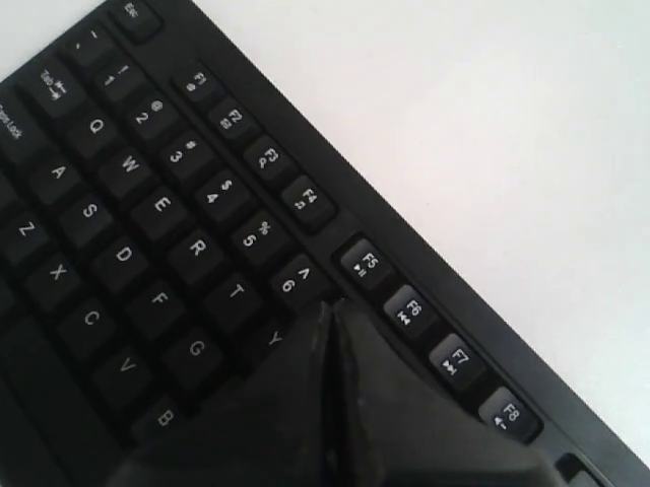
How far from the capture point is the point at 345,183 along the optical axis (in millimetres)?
164

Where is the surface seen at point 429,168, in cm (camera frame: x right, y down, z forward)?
(3.8, -2.0, 18.4)

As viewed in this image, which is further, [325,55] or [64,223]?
[325,55]

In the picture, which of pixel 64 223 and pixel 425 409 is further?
pixel 64 223

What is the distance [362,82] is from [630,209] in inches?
4.21

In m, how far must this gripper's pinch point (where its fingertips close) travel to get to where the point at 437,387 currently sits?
0.041

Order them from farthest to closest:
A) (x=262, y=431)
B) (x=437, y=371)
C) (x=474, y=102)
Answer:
(x=474, y=102)
(x=437, y=371)
(x=262, y=431)

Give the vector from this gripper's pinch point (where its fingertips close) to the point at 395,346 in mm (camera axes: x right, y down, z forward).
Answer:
(20, 3, 29)

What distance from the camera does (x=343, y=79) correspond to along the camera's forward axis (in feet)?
0.638

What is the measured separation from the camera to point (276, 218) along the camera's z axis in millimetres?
162

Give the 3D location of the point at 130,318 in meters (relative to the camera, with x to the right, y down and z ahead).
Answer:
(-0.060, 0.029, 0.155)

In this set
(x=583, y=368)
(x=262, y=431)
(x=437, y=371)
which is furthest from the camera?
(x=583, y=368)

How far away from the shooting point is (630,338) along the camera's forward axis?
16.8 cm

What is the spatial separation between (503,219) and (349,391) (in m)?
0.121

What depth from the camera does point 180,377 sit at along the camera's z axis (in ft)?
0.489

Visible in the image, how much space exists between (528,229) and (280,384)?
129 millimetres

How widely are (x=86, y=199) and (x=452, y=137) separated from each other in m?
0.130

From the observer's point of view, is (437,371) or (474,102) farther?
(474,102)

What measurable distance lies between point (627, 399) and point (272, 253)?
0.123 meters

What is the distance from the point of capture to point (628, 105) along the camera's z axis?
7.45 inches

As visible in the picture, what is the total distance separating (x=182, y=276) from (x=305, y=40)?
10.6 centimetres

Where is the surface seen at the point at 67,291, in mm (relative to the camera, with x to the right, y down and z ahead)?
(-80, 22, 158)

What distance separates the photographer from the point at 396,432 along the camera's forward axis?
0.062 meters

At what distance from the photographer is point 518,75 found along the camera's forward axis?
193mm

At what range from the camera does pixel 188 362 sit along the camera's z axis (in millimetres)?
150

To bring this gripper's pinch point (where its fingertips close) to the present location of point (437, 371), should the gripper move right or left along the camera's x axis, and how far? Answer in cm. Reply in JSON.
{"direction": "right", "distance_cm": 3.1}

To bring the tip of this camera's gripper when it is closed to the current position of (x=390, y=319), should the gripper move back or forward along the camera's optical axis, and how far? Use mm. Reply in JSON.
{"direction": "forward", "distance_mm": 30}
